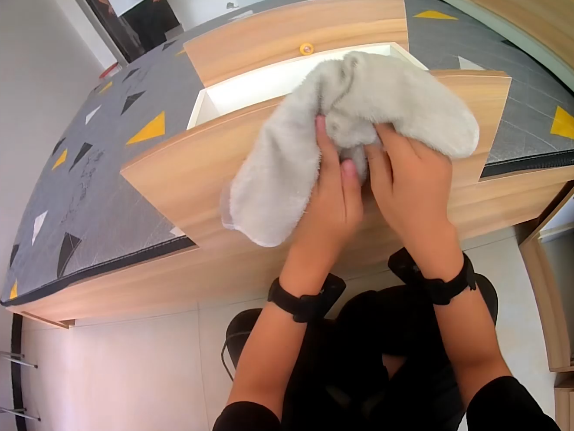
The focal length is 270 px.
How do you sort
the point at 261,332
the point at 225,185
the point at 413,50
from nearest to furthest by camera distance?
the point at 225,185, the point at 261,332, the point at 413,50

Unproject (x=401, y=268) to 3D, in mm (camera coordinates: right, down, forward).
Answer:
(134, 59, 288)

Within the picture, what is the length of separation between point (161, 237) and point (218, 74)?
1.015ft

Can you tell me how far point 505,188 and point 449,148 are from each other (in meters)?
0.273

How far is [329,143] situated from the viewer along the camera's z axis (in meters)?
0.209

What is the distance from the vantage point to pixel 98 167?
60.4 centimetres

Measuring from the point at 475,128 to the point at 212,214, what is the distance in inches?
11.27

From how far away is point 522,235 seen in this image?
1.869 ft

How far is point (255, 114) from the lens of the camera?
0.207 m

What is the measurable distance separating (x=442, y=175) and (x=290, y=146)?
4.85 inches

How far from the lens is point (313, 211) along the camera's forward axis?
9.91 inches

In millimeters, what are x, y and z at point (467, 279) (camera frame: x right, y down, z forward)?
(178, 58, 214)

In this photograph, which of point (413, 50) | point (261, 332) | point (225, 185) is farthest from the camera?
point (413, 50)

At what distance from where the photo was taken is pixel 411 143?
0.600 feet

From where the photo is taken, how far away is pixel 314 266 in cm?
28.6

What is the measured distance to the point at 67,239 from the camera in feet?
1.576

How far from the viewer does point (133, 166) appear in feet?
0.749

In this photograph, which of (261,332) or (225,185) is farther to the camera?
(261,332)

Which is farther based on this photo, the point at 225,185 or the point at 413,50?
the point at 413,50

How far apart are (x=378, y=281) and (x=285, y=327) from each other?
36.8 cm

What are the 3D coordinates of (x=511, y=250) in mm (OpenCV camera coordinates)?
(630, 76, 552)

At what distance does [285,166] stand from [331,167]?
1.49 inches
